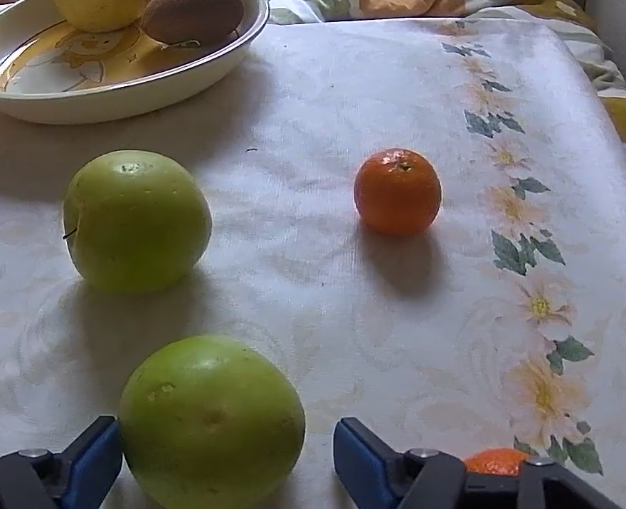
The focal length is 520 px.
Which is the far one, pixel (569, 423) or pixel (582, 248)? pixel (582, 248)
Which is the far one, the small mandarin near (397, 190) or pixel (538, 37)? pixel (538, 37)
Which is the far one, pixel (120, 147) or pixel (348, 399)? pixel (120, 147)
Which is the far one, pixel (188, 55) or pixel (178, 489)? pixel (188, 55)
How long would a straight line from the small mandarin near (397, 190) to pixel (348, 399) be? approx. 84 millimeters
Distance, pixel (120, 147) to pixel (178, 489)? approx. 192 millimeters
